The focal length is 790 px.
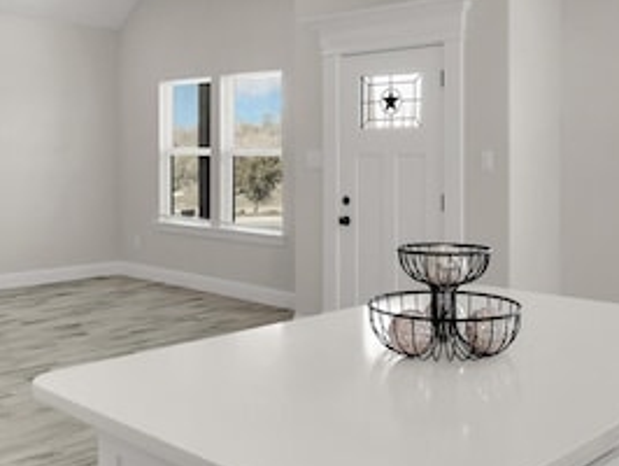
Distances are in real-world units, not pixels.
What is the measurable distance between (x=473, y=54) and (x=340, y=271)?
1.70m

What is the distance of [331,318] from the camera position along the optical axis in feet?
6.68

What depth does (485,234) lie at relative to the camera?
4.45 metres

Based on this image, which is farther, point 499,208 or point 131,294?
point 131,294

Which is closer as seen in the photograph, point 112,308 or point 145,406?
point 145,406

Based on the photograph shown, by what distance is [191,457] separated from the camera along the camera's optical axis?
3.78 feet

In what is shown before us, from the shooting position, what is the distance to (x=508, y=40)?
166 inches

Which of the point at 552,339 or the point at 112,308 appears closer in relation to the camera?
the point at 552,339

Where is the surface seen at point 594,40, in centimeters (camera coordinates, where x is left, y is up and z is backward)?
(-167, 112, -445)

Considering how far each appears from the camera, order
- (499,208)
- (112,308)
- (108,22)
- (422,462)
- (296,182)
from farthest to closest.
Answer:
(108,22) → (112,308) → (296,182) → (499,208) → (422,462)

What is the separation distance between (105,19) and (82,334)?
365 cm

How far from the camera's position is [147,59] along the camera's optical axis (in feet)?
25.6

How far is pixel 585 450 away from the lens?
116 centimetres

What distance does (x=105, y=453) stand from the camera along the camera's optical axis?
57.1 inches

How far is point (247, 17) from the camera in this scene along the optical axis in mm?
6680

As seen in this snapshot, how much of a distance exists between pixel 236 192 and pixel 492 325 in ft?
18.8

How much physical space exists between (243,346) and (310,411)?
47cm

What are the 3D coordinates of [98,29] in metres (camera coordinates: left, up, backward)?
(2.15, 2.10, -8.07)

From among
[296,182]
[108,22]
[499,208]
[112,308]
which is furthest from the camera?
[108,22]

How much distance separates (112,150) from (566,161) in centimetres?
516

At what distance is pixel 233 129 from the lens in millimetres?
7146

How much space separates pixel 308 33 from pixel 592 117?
1.99 metres

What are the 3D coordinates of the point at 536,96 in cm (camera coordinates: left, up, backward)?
(-132, 79, -445)
